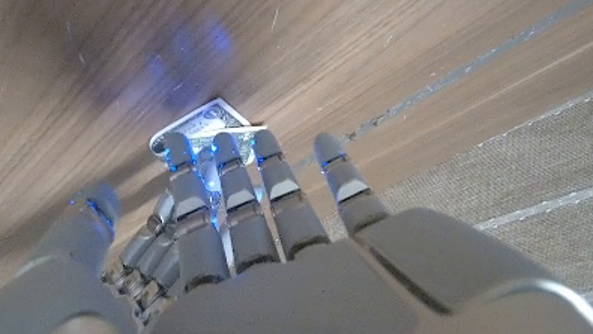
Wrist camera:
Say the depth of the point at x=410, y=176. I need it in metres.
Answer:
0.532 metres, roughly.
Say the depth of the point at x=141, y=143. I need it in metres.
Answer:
0.205 metres, roughly.
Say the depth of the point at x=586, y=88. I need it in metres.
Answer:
0.447 metres, roughly.
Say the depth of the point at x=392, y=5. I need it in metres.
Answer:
0.192 metres, roughly.
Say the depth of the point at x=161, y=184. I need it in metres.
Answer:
0.259 metres, roughly.
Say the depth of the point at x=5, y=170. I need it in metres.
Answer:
0.173 metres, roughly.
